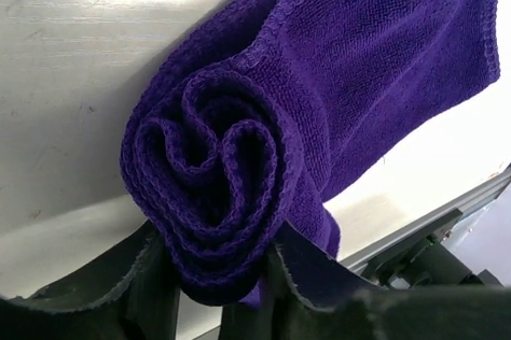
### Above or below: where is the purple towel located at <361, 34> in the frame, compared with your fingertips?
above

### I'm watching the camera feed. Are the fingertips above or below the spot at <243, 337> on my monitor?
above

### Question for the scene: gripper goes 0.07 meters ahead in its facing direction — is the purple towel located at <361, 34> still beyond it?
nope

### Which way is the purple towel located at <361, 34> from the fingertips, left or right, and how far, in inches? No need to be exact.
right 2

